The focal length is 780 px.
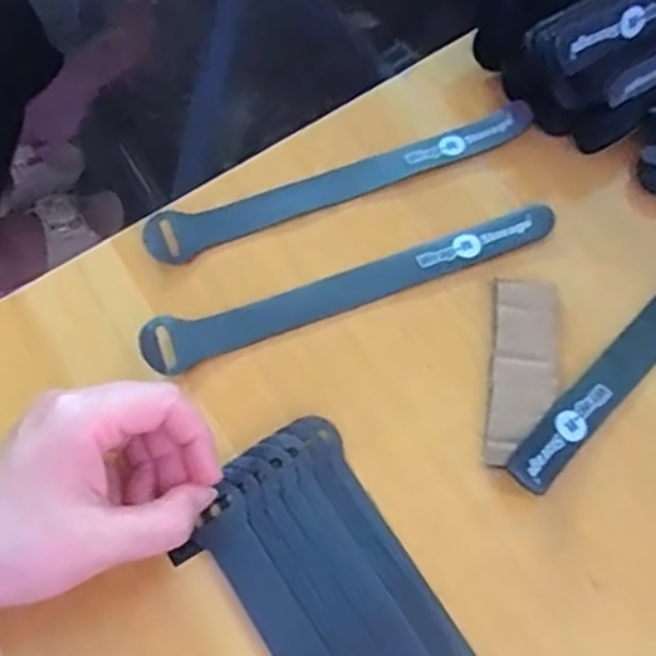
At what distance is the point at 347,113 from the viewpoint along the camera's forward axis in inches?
16.65

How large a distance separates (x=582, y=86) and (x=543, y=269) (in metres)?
0.09

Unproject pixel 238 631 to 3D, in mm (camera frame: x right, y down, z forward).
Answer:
(-37, 124, 315)

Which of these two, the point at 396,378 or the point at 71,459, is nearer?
the point at 71,459

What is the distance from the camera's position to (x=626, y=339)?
0.35m

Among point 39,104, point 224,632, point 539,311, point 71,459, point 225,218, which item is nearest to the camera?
point 71,459

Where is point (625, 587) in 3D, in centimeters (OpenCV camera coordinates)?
(11.8, 10.3, 30.8)

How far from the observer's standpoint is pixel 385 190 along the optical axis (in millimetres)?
394

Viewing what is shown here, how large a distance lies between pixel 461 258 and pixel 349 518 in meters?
0.13

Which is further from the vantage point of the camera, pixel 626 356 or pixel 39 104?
pixel 39 104

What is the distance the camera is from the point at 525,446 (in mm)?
317

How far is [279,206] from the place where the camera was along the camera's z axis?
0.39 meters

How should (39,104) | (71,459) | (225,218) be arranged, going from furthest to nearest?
(39,104)
(225,218)
(71,459)

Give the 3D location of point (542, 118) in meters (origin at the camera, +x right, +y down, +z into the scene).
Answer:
(0.107, -0.105, 0.392)

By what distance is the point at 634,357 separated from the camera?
13.57 inches

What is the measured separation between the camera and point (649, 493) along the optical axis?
321 mm

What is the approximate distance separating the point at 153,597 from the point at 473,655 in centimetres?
12.9

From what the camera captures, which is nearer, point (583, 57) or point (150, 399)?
point (150, 399)

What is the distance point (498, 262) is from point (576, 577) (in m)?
0.14

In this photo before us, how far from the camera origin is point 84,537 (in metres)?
0.28

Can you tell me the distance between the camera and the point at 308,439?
1.091ft

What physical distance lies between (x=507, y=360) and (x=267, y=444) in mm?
110
